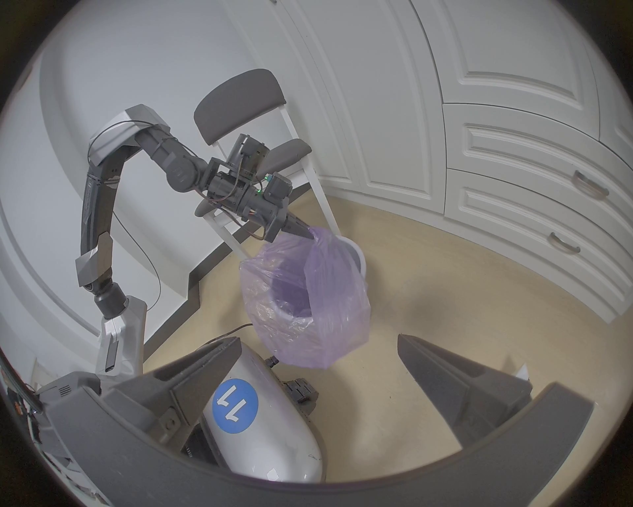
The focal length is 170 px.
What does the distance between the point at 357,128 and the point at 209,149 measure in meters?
0.845

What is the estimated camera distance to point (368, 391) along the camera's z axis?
13.64 inches

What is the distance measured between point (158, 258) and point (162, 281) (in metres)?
0.195

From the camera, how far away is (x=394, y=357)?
14.99 inches

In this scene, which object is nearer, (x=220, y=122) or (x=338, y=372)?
(x=338, y=372)

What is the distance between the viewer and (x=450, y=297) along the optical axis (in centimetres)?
41.1

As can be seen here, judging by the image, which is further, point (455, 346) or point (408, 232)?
point (408, 232)

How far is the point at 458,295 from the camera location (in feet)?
1.321

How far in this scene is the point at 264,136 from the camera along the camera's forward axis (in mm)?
941

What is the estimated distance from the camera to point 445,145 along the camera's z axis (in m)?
0.349

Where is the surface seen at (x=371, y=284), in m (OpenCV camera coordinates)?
(0.188, 0.103, 0.561)

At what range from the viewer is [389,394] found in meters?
0.322

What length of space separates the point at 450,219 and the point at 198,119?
42.23 inches

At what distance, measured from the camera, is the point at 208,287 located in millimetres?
965

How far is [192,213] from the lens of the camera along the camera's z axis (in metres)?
0.902

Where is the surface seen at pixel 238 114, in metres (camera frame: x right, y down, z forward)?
(-0.318, -0.570, 0.536)

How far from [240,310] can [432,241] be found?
0.857 meters

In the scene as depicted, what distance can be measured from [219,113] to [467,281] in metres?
1.091

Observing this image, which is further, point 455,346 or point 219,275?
point 219,275

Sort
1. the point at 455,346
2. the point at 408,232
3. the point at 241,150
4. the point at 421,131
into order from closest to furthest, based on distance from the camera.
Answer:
the point at 241,150, the point at 455,346, the point at 421,131, the point at 408,232

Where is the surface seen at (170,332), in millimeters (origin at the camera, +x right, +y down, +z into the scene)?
(-878, 469, 778)

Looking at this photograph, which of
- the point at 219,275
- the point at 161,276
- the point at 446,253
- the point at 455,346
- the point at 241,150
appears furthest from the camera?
the point at 219,275

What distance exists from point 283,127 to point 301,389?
133.1cm
